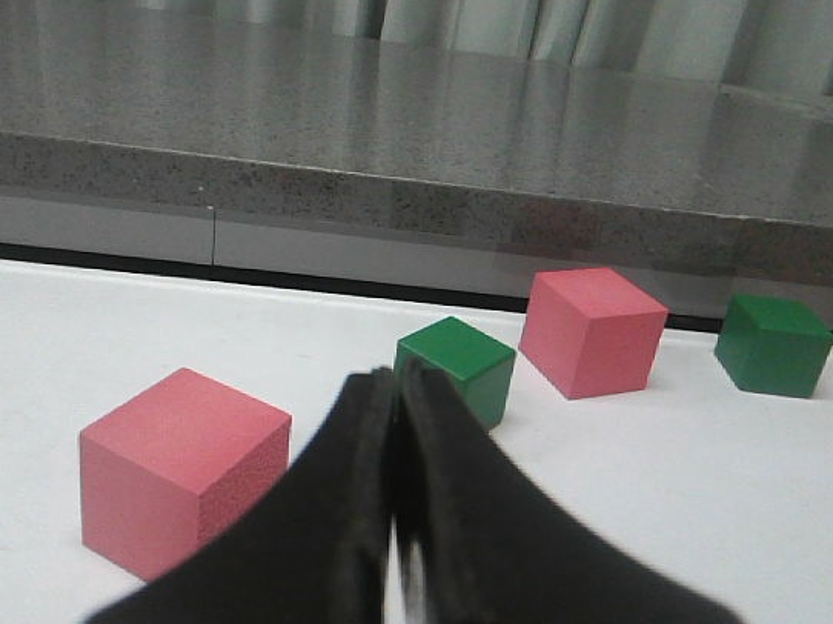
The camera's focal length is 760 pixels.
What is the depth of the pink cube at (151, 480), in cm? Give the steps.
Physical size ≈ 8.8 cm
Endpoints: (83, 531), (259, 402)
Apparent size = √((259 - 83)² + (531 - 402)²) = 218 px
Depth = focal length · physical size / apparent size = 760 · 8.8 / 218 = 30.7 cm
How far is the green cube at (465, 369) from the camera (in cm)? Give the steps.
Physical size ≈ 6.3 cm
Endpoints: (407, 336), (506, 392)
Apparent size = √((506 - 407)² + (392 - 336)²) = 114 px
Depth = focal length · physical size / apparent size = 760 · 6.3 / 114 = 42.0 cm
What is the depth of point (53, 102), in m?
0.584
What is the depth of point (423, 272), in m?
0.562
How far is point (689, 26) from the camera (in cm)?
114.1
